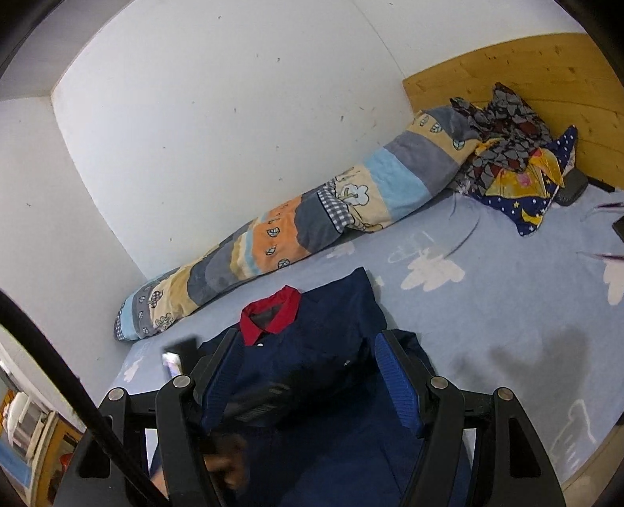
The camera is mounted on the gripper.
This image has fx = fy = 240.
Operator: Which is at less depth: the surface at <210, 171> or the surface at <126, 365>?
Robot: the surface at <126, 365>
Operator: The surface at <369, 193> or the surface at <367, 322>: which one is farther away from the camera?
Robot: the surface at <369, 193>
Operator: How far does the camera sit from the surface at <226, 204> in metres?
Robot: 1.224 meters
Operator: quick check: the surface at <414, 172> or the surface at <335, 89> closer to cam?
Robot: the surface at <414, 172>
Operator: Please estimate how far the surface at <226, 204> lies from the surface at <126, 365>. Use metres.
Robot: 0.966 meters
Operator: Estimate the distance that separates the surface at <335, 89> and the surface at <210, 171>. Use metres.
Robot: 0.805 meters
